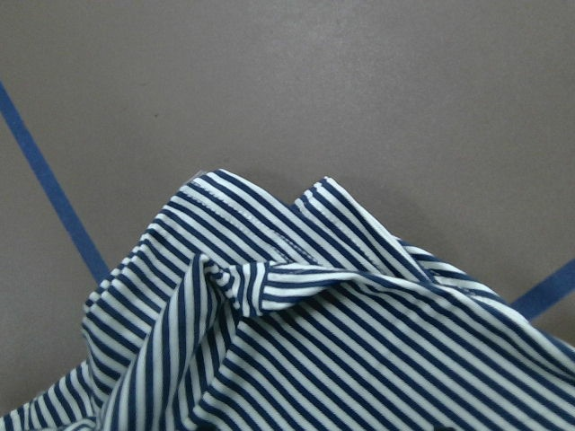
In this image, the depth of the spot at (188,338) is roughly 17 centimeters.
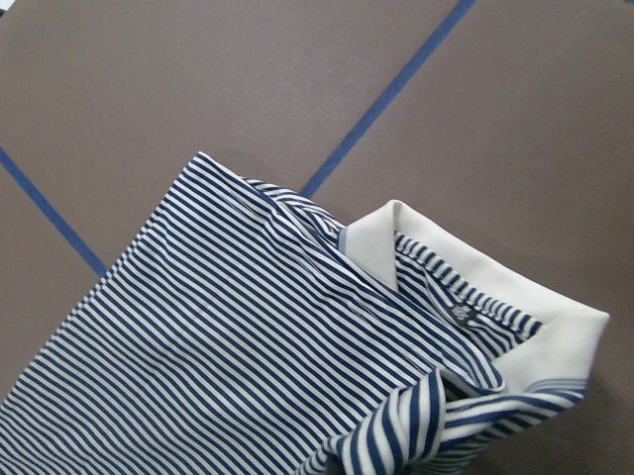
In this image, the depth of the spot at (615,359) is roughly 26 centimeters.
